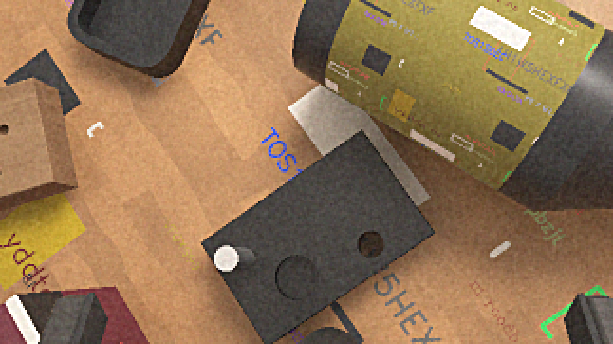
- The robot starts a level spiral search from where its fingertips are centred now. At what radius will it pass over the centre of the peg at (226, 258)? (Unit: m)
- Approx. 0.053 m.
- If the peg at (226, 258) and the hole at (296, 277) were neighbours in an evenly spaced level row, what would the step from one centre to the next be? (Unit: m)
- Approx. 0.024 m.
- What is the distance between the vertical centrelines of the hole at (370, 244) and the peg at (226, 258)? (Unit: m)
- Approx. 0.054 m.
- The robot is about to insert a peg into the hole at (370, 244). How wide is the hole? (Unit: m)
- Approx. 0.011 m.
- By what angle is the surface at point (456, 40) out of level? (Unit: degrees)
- Approx. 10°.
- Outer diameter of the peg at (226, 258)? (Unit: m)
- Approx. 0.009 m.
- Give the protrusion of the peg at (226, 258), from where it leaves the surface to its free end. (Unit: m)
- Approx. 0.025 m.
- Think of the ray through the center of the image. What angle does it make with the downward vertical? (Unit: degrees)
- Approx. 13°.
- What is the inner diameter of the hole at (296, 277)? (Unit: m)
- Approx. 0.019 m.
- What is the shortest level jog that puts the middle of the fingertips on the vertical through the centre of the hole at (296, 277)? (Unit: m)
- Approx. 0.029 m.
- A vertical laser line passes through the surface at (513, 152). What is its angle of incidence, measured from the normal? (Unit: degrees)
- Approx. 48°.
